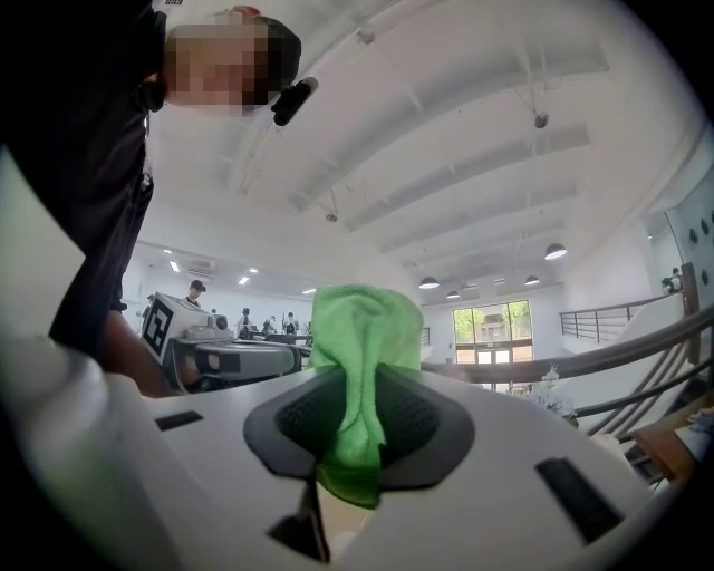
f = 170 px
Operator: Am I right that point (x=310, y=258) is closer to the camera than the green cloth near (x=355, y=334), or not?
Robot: No.
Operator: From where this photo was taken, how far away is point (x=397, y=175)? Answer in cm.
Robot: Approximately 259.1 cm.
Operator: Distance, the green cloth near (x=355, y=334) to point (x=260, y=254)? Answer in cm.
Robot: Approximately 307.2 cm.
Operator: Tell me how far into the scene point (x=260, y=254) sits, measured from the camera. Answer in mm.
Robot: Approximately 2613 mm.
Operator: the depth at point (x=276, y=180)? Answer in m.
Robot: Approximately 2.255 m.
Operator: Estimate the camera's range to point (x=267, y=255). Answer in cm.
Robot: Approximately 269.9 cm.
